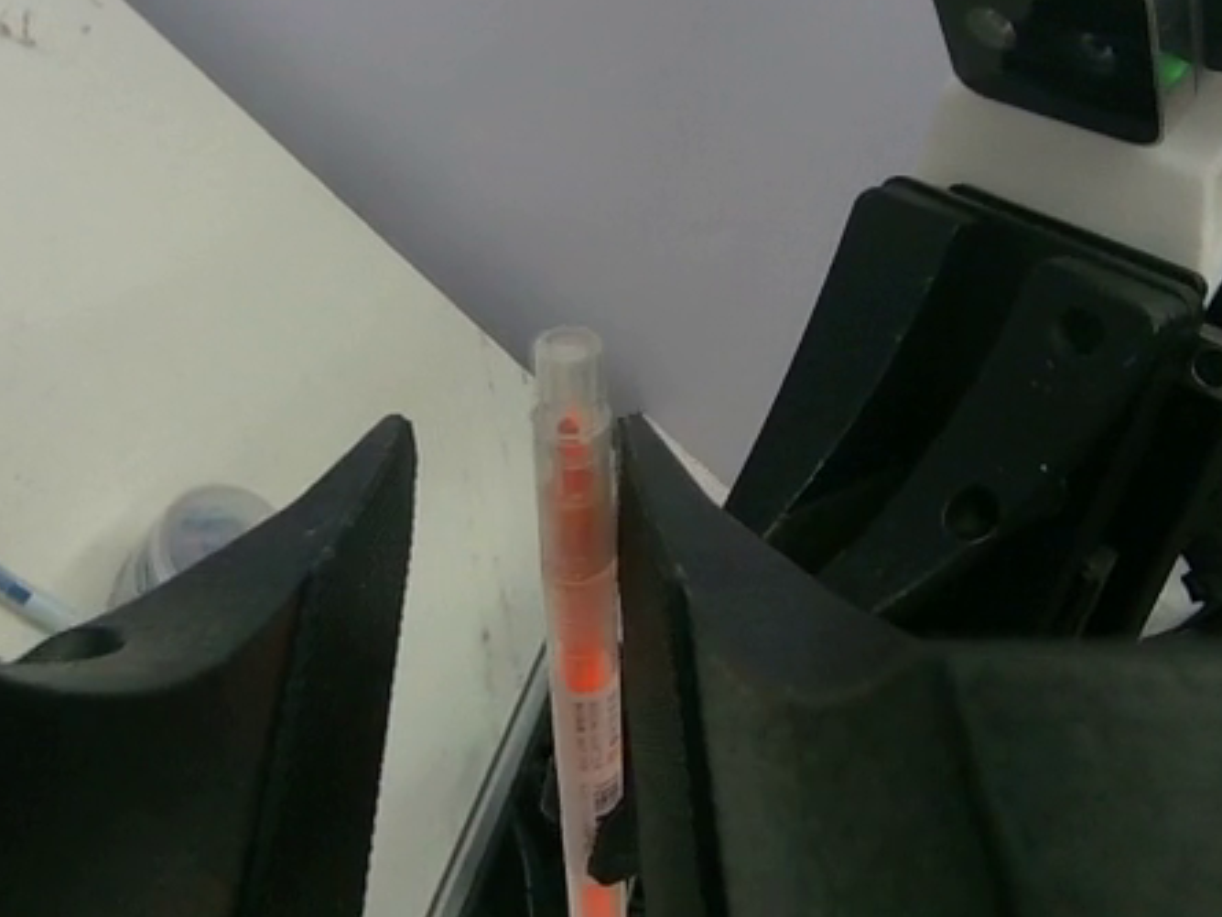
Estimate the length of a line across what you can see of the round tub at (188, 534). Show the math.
Actual size ≈ 6.0 cm
Edge pixels: (119, 573), (248, 491)
Size in the image = sqrt((248 - 119)^2 + (573 - 491)^2) = 153 px
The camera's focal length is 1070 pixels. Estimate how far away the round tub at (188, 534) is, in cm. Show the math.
Depth = focal length * actual size / size in the image = 1070 * 6.0 / 153 = 42.0 cm
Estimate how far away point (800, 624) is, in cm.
7.1
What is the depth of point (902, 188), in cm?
19.4
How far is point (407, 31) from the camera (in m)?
0.691
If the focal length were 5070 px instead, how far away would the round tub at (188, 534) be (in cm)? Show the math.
Depth = focal length * actual size / size in the image = 5070 * 6.0 / 153 = 198.8 cm
